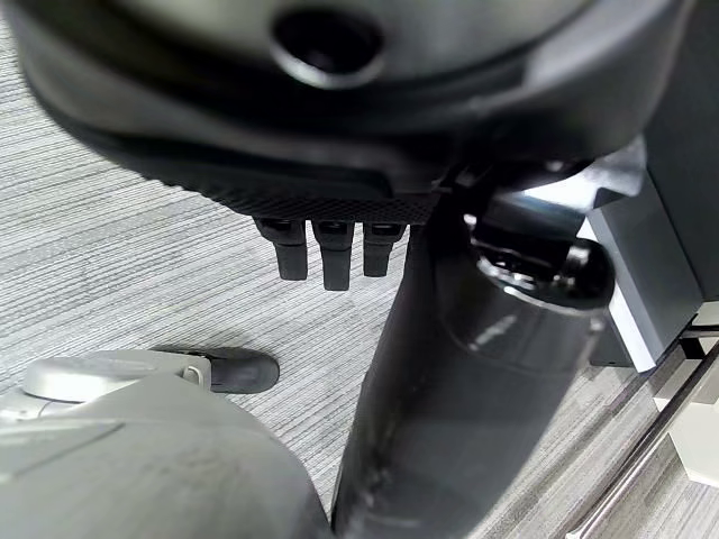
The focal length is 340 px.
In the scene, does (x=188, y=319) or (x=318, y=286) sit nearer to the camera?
(x=188, y=319)

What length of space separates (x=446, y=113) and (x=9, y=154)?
2.271 ft

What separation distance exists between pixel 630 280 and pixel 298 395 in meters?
0.681

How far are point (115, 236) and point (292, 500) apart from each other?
545mm

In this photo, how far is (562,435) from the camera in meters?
0.748

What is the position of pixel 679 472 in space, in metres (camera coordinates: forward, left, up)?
(0.872, -0.790, -0.491)

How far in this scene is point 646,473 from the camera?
2.707ft

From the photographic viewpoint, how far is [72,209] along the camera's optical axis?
1.596 feet

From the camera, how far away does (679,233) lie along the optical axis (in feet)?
2.556

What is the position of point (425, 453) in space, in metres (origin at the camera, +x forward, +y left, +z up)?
(0.068, -0.010, -0.034)

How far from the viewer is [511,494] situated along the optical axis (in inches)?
26.62

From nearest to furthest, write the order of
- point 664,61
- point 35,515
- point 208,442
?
point 664,61, point 35,515, point 208,442

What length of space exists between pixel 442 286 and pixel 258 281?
0.549 meters

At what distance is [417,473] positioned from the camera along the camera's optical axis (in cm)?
7.1

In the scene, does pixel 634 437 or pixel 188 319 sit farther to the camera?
pixel 634 437

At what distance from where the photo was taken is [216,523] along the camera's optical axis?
0.327ft

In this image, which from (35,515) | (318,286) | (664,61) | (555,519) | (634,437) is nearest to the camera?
(664,61)

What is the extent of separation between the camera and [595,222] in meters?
0.668

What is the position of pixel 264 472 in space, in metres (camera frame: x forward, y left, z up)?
(0.121, 0.040, -0.067)

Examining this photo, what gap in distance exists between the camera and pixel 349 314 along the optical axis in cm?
62.2

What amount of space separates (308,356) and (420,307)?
0.546 metres

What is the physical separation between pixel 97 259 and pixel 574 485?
989 millimetres

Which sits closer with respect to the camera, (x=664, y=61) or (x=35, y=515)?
(x=664, y=61)
